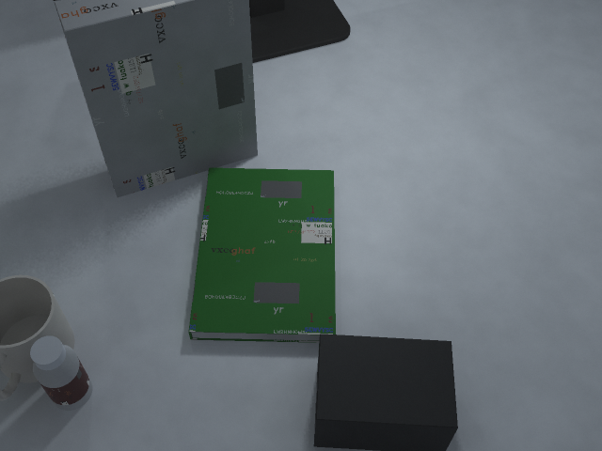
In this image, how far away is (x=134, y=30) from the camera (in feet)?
2.383

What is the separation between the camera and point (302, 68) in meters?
1.055

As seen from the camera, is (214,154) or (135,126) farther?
(214,154)

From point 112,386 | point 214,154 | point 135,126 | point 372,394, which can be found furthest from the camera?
point 214,154

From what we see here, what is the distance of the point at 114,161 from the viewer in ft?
2.808

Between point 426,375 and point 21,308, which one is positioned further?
point 21,308

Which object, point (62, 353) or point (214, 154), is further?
point (214, 154)

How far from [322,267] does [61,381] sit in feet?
1.011

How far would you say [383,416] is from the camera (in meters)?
0.664

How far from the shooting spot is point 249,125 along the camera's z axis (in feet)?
2.959

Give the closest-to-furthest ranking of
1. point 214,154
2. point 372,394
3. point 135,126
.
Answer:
point 372,394 < point 135,126 < point 214,154

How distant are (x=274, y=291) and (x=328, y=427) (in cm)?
18.4

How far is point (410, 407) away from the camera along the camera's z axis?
2.197 ft

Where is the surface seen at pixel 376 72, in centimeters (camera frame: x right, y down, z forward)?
(11.2, -22.5, 105.1)

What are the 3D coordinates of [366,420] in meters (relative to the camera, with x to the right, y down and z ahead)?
(0.061, 0.181, 0.662)

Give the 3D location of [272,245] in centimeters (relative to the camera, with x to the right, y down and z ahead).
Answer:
(-3.4, 2.4, 84.4)

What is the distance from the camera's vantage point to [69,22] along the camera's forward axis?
70.3 centimetres

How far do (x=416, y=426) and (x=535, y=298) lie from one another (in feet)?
0.843

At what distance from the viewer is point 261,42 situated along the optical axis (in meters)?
1.073

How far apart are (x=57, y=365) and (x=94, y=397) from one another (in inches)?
3.47

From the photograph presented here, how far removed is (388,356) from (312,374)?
10.6cm

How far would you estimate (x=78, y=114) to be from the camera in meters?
0.994

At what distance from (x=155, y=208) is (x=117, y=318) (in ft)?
0.525
